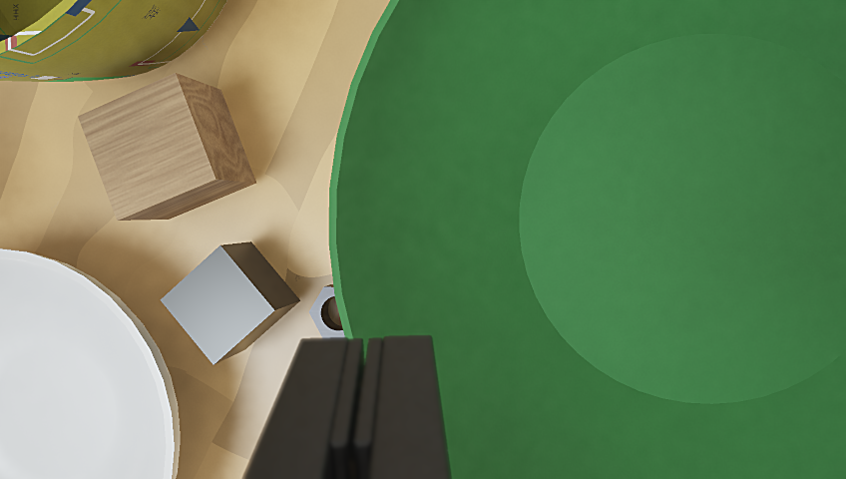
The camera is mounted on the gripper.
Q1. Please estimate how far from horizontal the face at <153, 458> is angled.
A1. 38 degrees

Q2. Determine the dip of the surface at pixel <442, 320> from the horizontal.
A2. 50 degrees

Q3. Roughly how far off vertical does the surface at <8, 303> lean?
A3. 53 degrees

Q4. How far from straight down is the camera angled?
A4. 9 degrees

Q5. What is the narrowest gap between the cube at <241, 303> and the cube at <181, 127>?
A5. 2 cm

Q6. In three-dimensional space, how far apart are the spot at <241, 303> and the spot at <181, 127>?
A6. 6 cm

